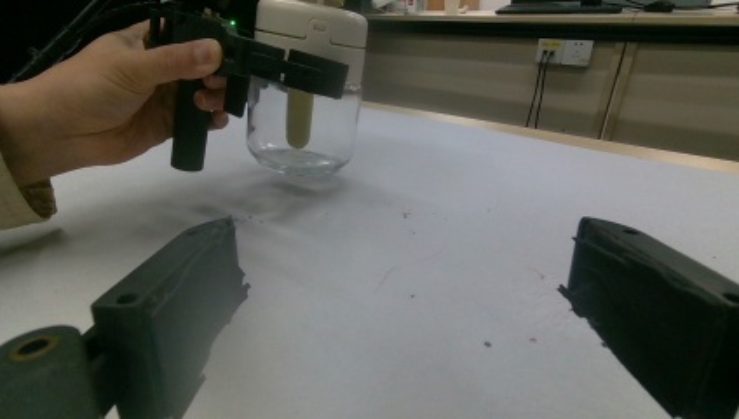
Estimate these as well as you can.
Query: Compute the depth of the jar in camera coordinates.
Result: Estimated at 27.7 cm.
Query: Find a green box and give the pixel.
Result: I'd need a view that shows the green box, and this one doesn't.
